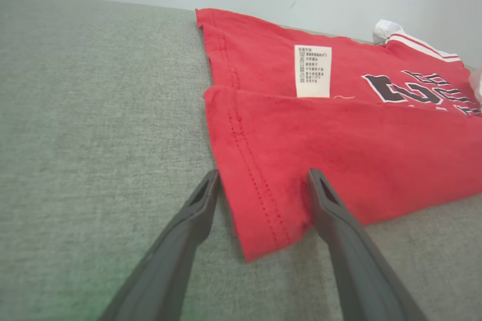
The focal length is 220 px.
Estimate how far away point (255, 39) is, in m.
0.219
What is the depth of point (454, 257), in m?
0.121
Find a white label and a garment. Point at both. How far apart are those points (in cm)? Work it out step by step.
White label: pixel (313, 56), depth ≈ 14.7 cm
Garment: pixel (413, 150), depth ≈ 15.6 cm
Difference in the image plane ≈ 9.8 cm
Depth difference = 15.6 − 14.7 = 0.9 cm
Distance = √(difference in the image plane² + depth difference²) = √(9.8² + 0.9²) = 9.8 cm
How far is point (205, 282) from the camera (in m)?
0.084
